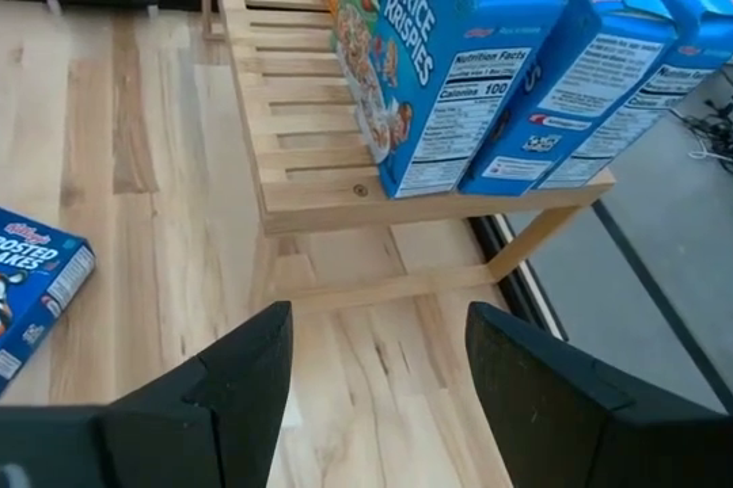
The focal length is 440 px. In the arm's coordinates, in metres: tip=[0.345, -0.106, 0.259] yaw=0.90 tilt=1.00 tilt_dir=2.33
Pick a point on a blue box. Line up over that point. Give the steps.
Blue box: at (611, 35)
Going straight down, the gripper lands at: (278, 477)
Offset right in the picture ≈ 0.096 m
Offset up in the picture ≈ 0.126 m
Picture right, in the arm's axes = (cos(yaw), sin(yaw)) = (cos(0.90), sin(0.90)) = (0.622, 0.783)
Picture up, in the arm's axes = (-sin(yaw), cos(yaw)) = (-0.783, 0.622)
Move = offset right * picture right + offset up * picture up = 0.096 * (0.622, 0.783) + 0.126 * (-0.783, 0.622) = (-0.039, 0.154) m
New position = tip + move = (0.345, -0.106) + (-0.039, 0.154) = (0.306, 0.048) m
Length of the move = sqrt((-0.039)^2 + 0.154^2) = 0.159 m
Lined up before the move (within 0.02 m)? 0.159 >= 0.02, so no
